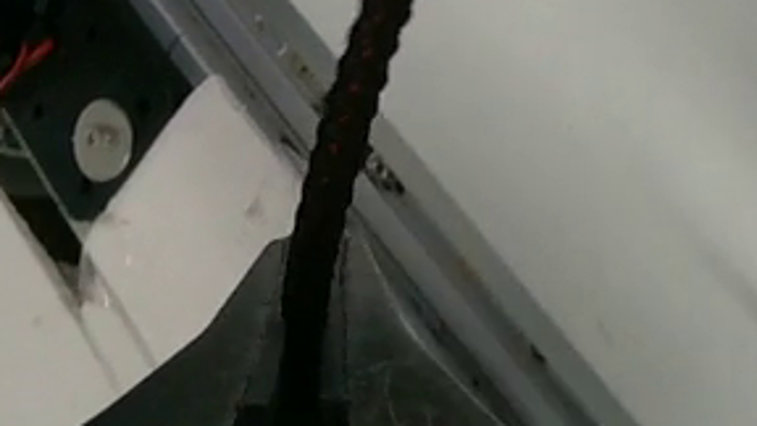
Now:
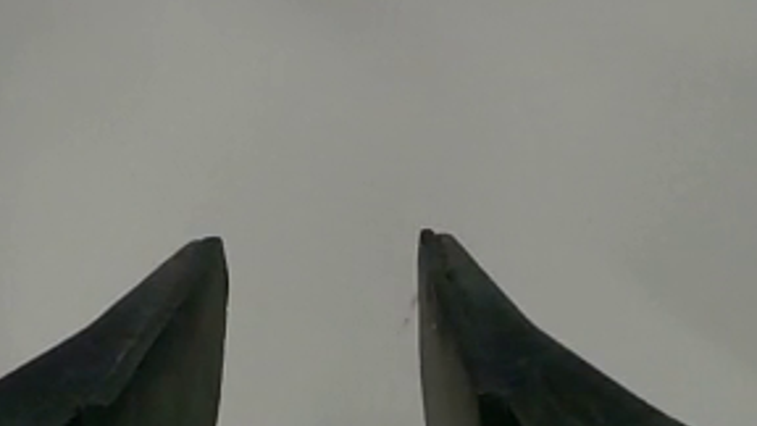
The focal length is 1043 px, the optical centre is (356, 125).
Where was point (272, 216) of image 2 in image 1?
out of view
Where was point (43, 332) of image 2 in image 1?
out of view
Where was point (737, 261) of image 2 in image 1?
out of view
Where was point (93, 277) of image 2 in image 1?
out of view
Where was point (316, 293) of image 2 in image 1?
out of view
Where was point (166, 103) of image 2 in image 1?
out of view
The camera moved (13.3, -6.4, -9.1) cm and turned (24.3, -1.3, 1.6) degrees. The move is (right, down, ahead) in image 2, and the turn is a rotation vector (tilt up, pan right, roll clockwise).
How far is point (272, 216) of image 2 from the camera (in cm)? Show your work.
Same point in image 1: out of view, so can't triangulate
Estimated depth ≈ 38.2 cm
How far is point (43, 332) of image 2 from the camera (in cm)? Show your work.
Same point in image 1: out of view, so can't triangulate
Estimated depth ≈ 44.4 cm
